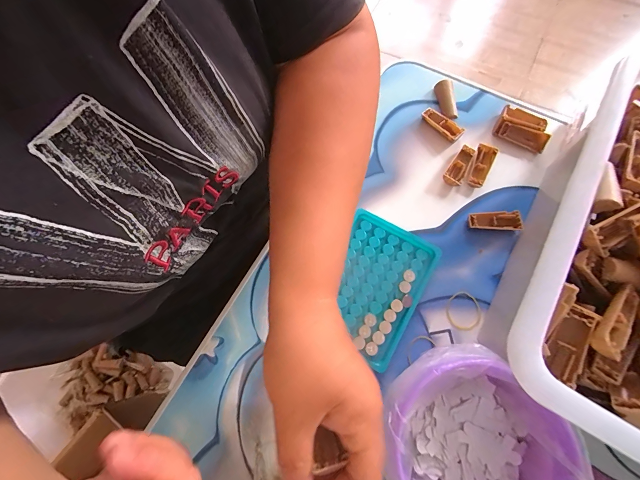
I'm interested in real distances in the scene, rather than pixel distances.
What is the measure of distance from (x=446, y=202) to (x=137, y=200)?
11.21 inches

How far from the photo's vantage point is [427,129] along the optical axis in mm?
354

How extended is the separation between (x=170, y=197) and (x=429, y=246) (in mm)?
236

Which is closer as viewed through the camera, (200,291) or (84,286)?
(84,286)

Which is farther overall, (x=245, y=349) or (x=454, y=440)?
(x=245, y=349)

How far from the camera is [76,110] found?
14.7 cm

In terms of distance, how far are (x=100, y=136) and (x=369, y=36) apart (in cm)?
20.0

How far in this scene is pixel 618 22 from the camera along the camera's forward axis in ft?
3.628

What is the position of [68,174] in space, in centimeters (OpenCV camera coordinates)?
(-13.0, -3.4, 15.6)

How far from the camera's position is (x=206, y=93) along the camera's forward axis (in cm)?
17.3

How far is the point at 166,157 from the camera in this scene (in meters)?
0.178

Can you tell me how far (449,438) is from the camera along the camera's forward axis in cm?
20.9

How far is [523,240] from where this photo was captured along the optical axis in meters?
0.299

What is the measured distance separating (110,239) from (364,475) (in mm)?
195

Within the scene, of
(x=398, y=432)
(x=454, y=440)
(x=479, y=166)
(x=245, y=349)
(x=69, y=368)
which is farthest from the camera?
(x=69, y=368)

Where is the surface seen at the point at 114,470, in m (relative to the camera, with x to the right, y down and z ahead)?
(-0.100, 0.112, 0.148)

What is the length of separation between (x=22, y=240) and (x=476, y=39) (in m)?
1.670

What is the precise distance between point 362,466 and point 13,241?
8.37 inches

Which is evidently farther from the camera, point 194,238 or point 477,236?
point 477,236

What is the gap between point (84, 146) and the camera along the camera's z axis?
6.21 inches

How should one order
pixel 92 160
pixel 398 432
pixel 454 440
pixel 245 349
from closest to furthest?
pixel 92 160 < pixel 398 432 < pixel 454 440 < pixel 245 349

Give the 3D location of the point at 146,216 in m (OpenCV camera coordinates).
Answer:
(-0.104, -0.014, 0.182)

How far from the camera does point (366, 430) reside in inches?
6.57
